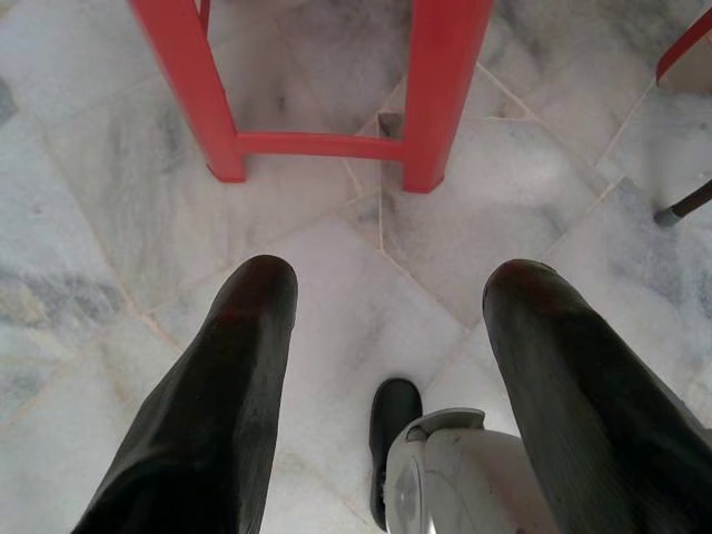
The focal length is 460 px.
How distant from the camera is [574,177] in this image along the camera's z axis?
0.664m

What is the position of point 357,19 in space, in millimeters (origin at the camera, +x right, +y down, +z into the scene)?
(-3, -377, 683)

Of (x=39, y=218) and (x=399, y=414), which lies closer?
(x=399, y=414)

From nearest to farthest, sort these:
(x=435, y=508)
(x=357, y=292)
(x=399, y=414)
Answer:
1. (x=435, y=508)
2. (x=399, y=414)
3. (x=357, y=292)

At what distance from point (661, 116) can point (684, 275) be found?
24.1cm

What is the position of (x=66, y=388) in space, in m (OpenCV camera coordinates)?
(-0.400, 0.165, 0.615)

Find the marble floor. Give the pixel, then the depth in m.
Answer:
[334, 256], 0.642 m

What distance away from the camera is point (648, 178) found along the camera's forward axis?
66.5 cm

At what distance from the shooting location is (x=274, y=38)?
2.225ft

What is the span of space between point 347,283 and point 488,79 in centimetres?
37.5

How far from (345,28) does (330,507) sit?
0.688 meters

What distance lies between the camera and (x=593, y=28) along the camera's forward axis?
693 mm

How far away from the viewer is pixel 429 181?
617 mm

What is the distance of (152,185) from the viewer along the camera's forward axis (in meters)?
0.650

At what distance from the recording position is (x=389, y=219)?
0.651 meters

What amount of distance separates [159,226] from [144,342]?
163 mm

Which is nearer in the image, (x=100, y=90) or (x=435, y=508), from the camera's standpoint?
(x=435, y=508)

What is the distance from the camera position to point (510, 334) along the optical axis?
3.58 inches
